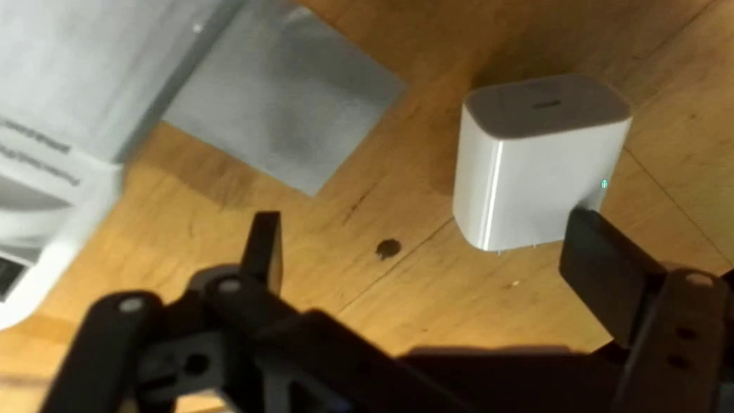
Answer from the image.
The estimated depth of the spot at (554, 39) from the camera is 15 cm.
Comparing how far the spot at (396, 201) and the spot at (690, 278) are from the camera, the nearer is the spot at (690, 278).
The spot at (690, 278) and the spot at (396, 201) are 8 cm apart.
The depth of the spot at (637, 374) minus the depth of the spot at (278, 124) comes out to -6 cm.
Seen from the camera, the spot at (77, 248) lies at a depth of 12 cm.
